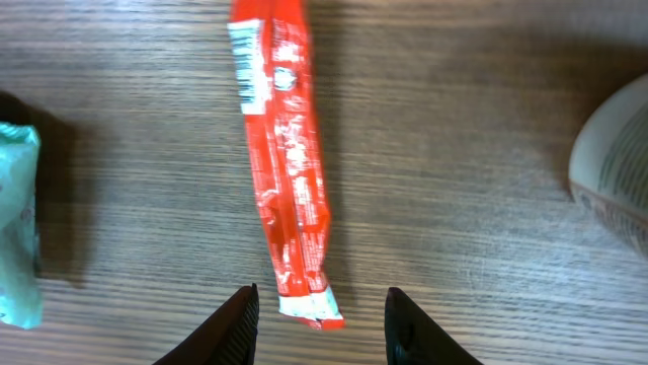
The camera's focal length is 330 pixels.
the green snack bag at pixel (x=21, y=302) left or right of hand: left
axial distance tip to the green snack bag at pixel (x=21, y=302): 4.8 cm
